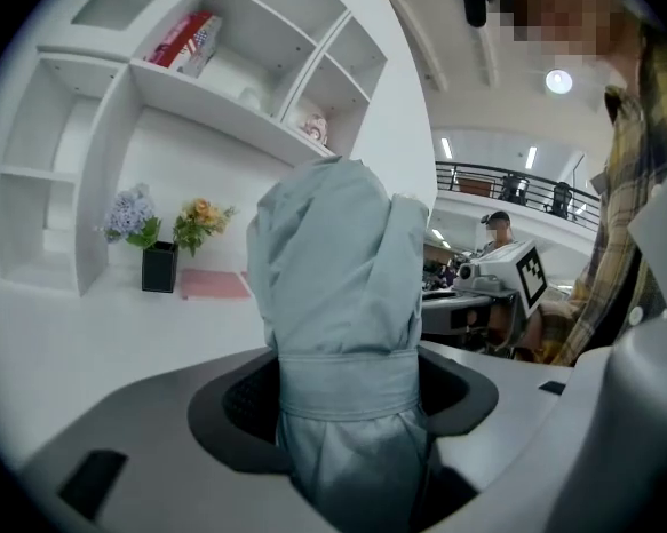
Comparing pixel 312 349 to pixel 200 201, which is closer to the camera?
pixel 312 349

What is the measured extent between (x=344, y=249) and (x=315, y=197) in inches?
1.40

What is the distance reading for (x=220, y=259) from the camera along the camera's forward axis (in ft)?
1.94

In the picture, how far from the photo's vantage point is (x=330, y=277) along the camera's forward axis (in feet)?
0.28

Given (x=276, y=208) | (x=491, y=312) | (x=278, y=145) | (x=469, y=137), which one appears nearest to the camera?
(x=276, y=208)

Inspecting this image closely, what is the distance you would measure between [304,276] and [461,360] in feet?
0.30

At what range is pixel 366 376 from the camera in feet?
0.24

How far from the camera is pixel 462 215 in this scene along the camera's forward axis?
3.14 meters

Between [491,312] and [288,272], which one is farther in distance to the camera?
[491,312]

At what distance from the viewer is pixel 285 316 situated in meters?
0.09

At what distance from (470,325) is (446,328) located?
0.03 meters

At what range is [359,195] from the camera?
0.09 meters

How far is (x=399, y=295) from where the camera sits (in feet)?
0.27

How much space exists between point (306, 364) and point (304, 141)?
0.54 metres

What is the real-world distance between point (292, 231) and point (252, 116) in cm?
45.2

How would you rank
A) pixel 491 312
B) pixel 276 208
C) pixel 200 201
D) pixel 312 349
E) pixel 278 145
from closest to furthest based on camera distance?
pixel 312 349 < pixel 276 208 < pixel 491 312 < pixel 200 201 < pixel 278 145

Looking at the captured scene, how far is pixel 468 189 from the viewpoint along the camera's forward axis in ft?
10.24

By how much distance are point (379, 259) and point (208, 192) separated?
649 mm

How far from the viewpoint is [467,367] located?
0.06 metres

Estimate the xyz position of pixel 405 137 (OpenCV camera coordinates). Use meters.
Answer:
(0.553, -1.009, 1.088)

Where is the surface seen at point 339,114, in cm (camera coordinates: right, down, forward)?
(1.6, -64.8, 59.2)

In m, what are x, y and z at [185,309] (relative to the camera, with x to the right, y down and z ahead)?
(-0.360, 0.106, 0.348)

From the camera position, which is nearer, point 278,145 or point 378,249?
point 378,249
